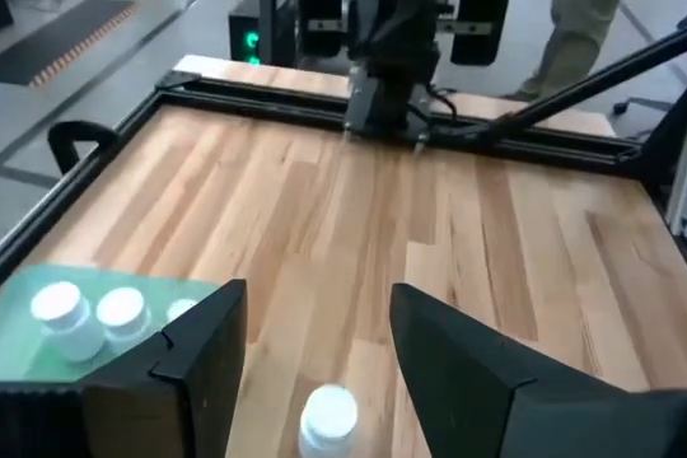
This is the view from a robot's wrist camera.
Prompt: Would a sideways shift to the camera's left take the gripper toward or away from the white bottle near column 59, row 307?
Response: toward

Prompt: To look directly at the white bottle near column 59, row 307, should a person facing the camera head-on turn right or left?
Response: right

Prompt: Is more or less of the teal basket near column 8, row 355 found on the photo's right half than on its left half?
Response: less

Prompt: Within the frame, could more equal-width items be lined up side by side to the right of the white-capped bottle near column 124, row 313 than to its left?
Response: yes

